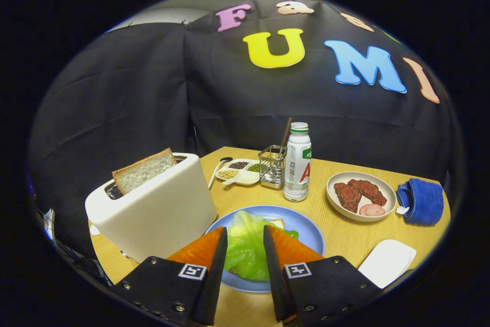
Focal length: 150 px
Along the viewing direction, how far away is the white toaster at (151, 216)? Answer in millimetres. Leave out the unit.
153
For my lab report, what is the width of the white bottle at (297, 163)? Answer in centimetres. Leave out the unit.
5.5
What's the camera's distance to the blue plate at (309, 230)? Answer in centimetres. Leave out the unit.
22.4
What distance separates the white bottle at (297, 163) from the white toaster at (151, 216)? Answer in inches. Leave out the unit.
11.4
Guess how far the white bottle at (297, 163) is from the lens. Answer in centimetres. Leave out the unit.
30.5
